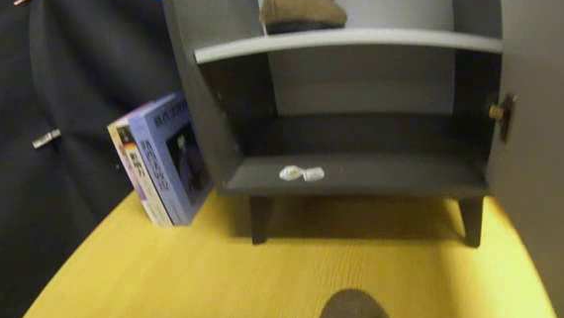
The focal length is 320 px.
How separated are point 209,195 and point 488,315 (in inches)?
20.39

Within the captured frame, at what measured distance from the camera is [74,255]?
52.7 cm

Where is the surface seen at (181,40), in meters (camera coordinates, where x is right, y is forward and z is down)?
(-0.112, 0.329, -0.159)

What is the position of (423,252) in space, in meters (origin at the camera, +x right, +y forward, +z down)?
(0.184, 0.374, 0.131)

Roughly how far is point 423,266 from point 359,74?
0.409 metres

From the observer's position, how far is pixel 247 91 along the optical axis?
504 millimetres

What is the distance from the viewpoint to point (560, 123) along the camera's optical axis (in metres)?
0.182

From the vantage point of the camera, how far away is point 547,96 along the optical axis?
0.199 m

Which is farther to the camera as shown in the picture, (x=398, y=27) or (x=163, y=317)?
(x=398, y=27)

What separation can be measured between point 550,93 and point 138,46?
84.3cm

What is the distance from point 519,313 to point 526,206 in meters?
0.160

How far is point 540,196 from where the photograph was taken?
0.208 metres

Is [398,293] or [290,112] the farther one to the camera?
[290,112]

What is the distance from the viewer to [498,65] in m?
0.292

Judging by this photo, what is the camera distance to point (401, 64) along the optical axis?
55.3 cm

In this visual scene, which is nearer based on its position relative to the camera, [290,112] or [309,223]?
[309,223]

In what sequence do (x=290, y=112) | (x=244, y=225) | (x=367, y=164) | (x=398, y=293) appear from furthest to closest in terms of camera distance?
(x=290, y=112) > (x=244, y=225) > (x=367, y=164) > (x=398, y=293)

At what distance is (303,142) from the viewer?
0.502 meters

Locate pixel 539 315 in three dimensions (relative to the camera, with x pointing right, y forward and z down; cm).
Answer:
(29.9, 24.3, 18.3)

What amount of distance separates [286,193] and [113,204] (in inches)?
30.55

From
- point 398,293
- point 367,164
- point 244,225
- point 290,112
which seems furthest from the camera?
point 290,112

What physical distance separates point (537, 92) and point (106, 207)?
3.539ft

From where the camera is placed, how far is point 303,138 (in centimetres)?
51.4
